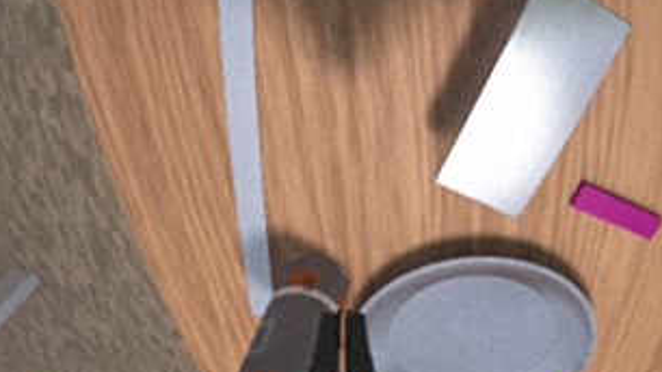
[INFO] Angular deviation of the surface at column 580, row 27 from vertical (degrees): 90 deg
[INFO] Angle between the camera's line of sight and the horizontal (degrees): 60 deg
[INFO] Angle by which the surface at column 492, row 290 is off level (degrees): 0 deg
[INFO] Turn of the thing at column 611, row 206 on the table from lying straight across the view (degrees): 14 deg
